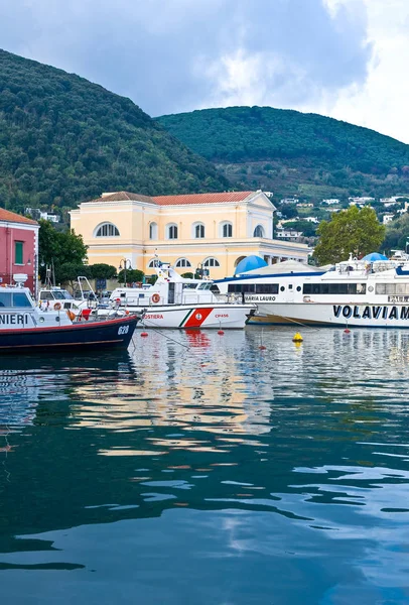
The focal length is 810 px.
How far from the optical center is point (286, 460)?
36.7 ft

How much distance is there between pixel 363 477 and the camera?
1023cm

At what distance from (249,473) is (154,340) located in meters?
26.3

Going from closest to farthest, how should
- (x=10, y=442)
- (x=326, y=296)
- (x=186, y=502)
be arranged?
(x=186, y=502), (x=10, y=442), (x=326, y=296)

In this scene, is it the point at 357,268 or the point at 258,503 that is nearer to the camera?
the point at 258,503

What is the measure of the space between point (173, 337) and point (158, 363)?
44.3 feet

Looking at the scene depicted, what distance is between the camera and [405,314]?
48844 mm

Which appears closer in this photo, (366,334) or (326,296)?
(366,334)

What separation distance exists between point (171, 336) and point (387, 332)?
523 inches

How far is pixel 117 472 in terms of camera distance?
10.4 metres

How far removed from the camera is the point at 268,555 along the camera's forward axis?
7.37m

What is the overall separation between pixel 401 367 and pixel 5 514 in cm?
1807

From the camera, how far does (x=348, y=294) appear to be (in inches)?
1977

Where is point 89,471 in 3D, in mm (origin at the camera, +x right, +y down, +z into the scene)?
(-1497, 2190, 10469)

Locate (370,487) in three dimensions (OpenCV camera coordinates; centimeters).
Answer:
(199, 222, 969)

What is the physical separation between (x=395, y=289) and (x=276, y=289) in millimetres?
7631

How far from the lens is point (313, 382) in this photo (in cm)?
2039

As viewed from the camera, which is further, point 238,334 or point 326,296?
point 326,296

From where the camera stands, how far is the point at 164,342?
115ft

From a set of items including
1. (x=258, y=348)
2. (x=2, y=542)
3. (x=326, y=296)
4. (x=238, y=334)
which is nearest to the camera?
(x=2, y=542)

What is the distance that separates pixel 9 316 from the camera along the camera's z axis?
2573 centimetres

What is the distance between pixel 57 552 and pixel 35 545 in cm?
29

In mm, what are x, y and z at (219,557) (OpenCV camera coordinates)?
(133, 2311, 7328)
